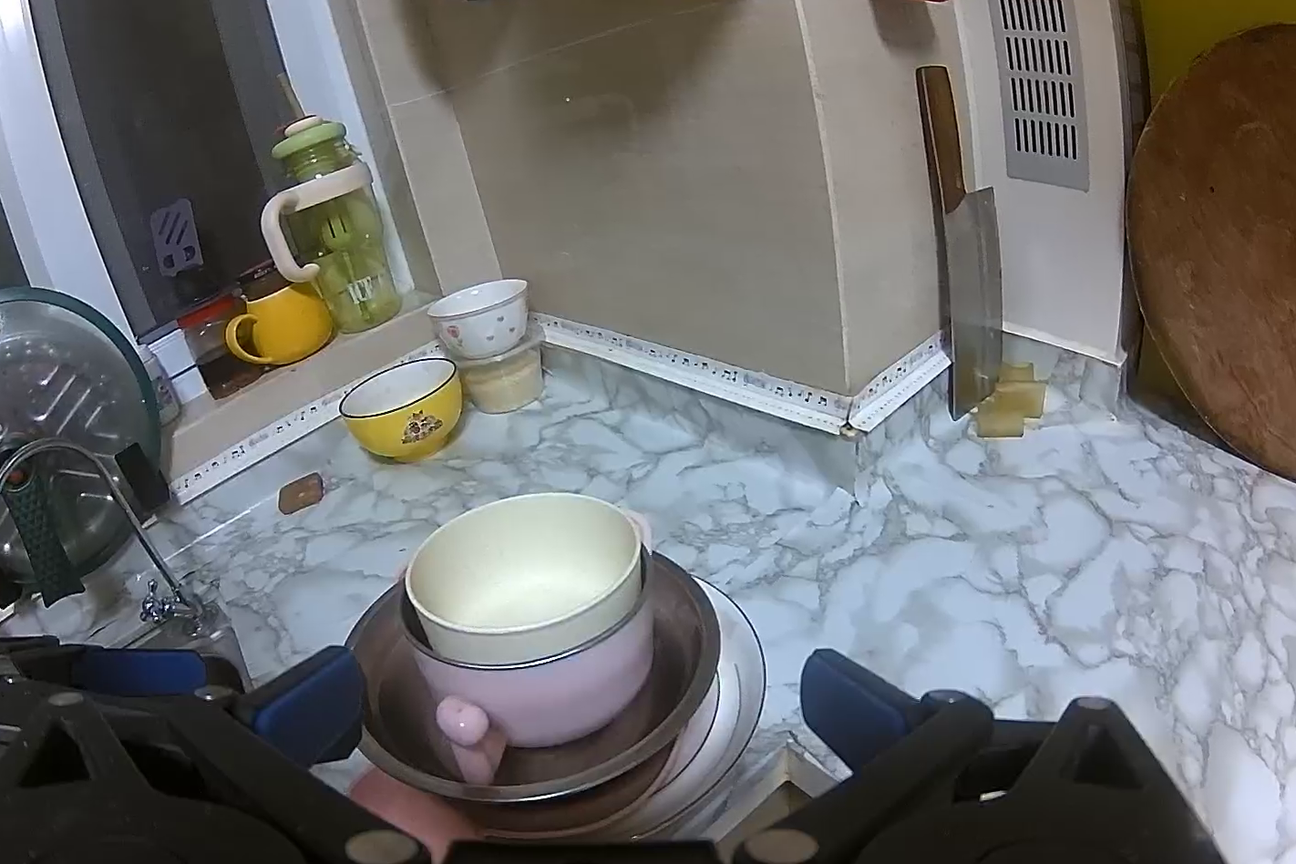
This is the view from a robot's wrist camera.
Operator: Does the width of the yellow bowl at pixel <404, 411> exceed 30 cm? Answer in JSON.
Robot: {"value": false}
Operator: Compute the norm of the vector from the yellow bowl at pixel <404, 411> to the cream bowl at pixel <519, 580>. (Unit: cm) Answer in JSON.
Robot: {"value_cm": 32.5}
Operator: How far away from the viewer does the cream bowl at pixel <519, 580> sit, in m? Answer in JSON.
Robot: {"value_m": 0.370}
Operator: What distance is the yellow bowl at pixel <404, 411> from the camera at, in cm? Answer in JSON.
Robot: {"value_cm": 63.5}
